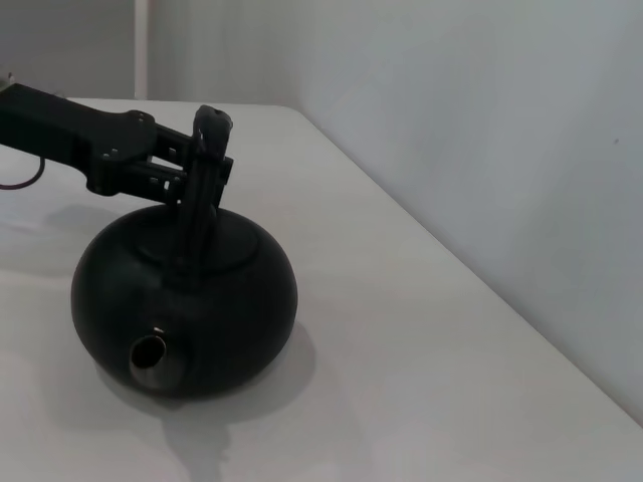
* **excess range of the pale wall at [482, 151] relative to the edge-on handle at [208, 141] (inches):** 7.9
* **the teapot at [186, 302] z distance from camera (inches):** 12.2
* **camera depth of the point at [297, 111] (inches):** 31.1
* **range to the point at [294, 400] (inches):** 14.5
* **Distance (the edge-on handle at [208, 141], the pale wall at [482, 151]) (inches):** 10.8
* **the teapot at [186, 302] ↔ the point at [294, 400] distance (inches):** 4.0
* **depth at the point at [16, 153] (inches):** 22.4
